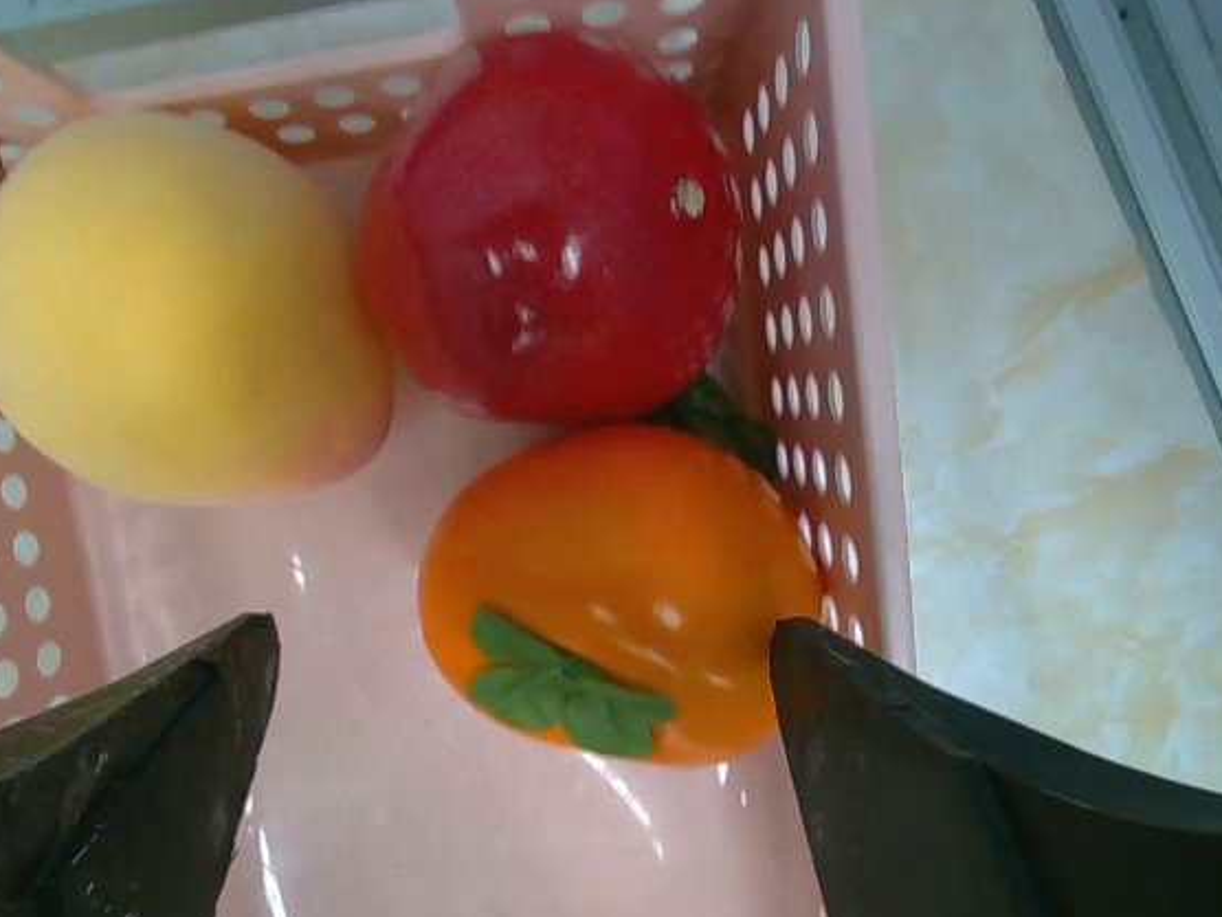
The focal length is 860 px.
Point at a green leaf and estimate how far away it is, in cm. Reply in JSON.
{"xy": [603, 726], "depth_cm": 16.8}
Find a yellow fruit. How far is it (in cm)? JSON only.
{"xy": [163, 322], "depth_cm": 15.5}
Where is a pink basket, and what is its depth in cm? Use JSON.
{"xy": [442, 871], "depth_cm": 24.5}
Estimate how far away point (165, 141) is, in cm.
16.1
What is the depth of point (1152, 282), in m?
0.21
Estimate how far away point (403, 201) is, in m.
0.15
